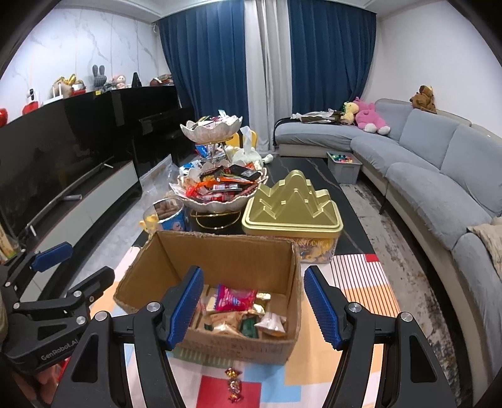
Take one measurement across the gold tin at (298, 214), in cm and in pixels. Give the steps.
Actual span ~ 19.1 cm
Edges: (254, 192), (339, 236)
Apparent span = sqrt((339 - 254)**2 + (236 - 192)**2) = 96 px
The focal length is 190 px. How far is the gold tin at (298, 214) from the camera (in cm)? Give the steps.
Distance = focal length * actual span / apparent span = 190 * 19.1 / 96 = 37.8 cm
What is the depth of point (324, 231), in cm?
35.5
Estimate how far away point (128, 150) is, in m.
1.425
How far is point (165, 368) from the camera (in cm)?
4.6
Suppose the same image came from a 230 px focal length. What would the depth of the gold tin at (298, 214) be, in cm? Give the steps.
Distance = focal length * actual span / apparent span = 230 * 19.1 / 96 = 45.8 cm
